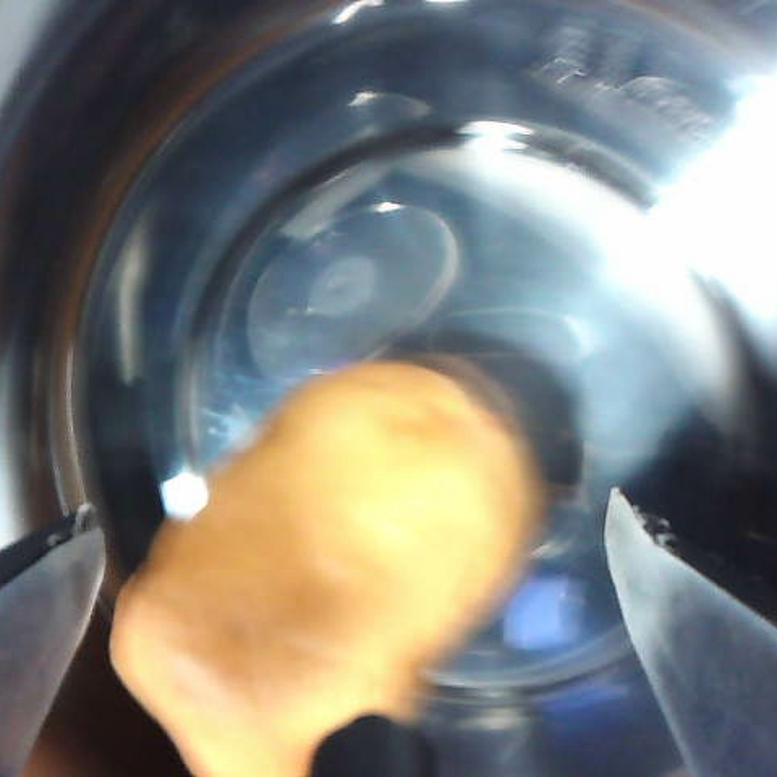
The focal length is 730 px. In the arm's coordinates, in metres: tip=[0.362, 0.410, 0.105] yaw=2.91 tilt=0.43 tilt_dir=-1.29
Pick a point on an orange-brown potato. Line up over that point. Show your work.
Orange-brown potato: at (331, 551)
Where the gripper would land: (360, 527)
Error right in the picture ≈ -0.001 m
Error up in the picture ≈ -0.001 m
Picture right, in the arm's axes = (cos(yaw), sin(yaw)) = (cos(2.91), sin(2.91)) = (-0.973, 0.230)
Picture up, in the arm's axes = (-sin(yaw), cos(yaw)) = (-0.230, -0.973)
Move = error right * picture right + error up * picture up = -0.001 * (-0.973, 0.230) + (-0.001) * (-0.230, -0.973) = (0.001, 0.001) m
Goal = tip + move = (0.362, 0.410) + (0.001, 0.001) = (0.363, 0.411) m
Distance to move = sqrt(0.001^2 + 0.001^2) = 0.001 m
Lined up already (within 0.02 m)? 0.001 < 0.02, so yes
